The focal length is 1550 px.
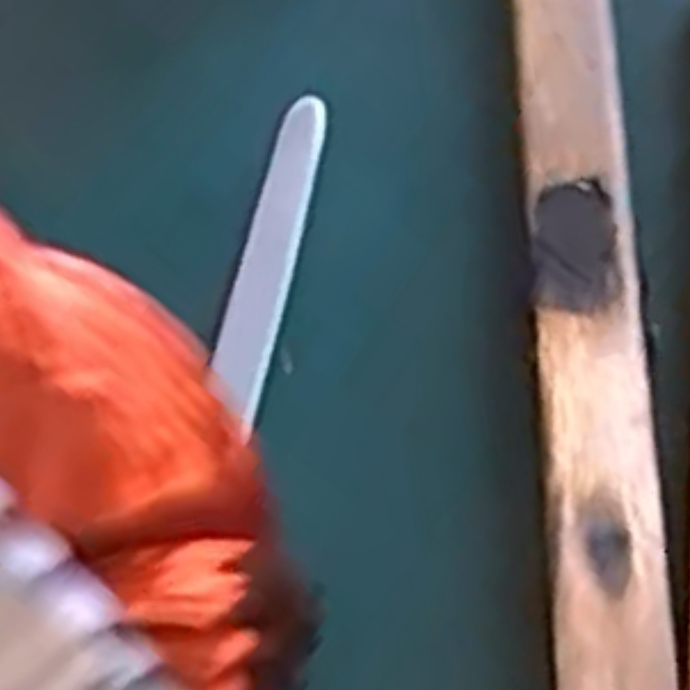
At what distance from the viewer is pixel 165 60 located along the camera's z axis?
465 mm

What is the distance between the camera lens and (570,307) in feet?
1.291

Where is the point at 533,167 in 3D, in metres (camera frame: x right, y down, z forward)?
(0.051, -0.048, 0.415)

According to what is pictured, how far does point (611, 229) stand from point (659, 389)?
0.046 metres

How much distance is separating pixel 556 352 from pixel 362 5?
135mm

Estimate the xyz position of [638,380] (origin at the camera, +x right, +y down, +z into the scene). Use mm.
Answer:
(73, 9, 385)

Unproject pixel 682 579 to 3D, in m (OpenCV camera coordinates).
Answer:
(0.078, 0.054, 0.366)

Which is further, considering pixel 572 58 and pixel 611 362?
pixel 572 58

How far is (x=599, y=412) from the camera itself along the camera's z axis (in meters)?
0.381

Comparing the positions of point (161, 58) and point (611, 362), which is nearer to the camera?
point (611, 362)

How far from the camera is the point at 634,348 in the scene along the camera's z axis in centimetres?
38.9

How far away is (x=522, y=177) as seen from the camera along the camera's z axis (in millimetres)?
414

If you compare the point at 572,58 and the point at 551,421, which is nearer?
the point at 551,421

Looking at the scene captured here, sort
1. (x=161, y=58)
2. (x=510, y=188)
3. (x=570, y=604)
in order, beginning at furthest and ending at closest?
(x=161, y=58)
(x=510, y=188)
(x=570, y=604)

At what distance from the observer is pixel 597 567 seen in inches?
14.26

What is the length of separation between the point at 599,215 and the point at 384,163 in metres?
0.066

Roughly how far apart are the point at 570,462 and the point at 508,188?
0.081 meters

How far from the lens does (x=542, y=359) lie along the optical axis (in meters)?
0.389

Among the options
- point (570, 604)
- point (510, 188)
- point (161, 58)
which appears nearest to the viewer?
point (570, 604)

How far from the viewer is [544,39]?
434 mm

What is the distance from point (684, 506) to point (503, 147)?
11.1 centimetres

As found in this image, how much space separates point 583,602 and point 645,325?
2.92 inches

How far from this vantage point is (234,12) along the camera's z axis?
0.467 m
